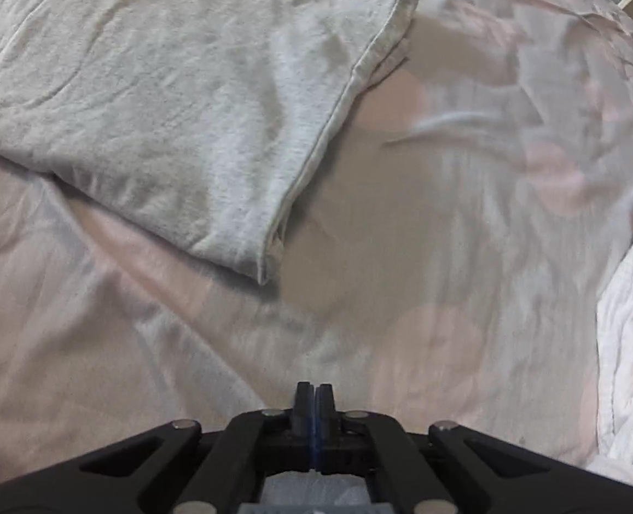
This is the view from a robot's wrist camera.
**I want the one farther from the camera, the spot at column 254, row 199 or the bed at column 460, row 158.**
That would be the bed at column 460, row 158.

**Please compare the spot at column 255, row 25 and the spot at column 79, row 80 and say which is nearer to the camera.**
Looks like the spot at column 79, row 80.

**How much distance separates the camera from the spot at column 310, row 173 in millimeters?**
191 mm from the camera.

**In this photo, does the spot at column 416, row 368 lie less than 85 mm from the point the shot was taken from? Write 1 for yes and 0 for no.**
0

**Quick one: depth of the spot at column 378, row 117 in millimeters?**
231 mm from the camera.

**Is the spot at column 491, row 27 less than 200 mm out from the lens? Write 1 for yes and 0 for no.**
0

